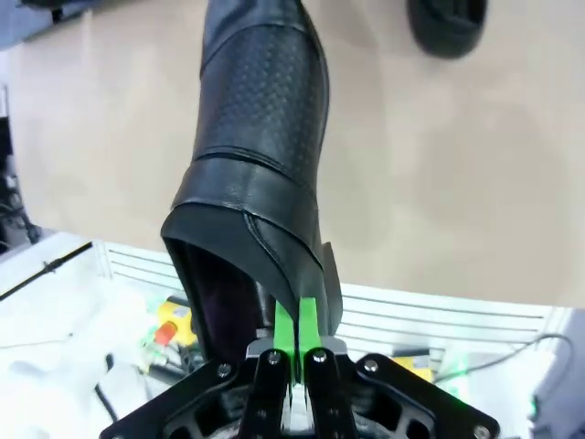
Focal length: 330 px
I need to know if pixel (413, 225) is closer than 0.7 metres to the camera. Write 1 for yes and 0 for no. 1
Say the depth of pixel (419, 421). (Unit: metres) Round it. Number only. 0.09
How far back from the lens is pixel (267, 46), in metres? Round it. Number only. 0.15
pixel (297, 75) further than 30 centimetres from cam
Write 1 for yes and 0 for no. 0
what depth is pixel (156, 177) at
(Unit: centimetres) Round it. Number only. 43
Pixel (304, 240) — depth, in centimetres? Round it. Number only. 14
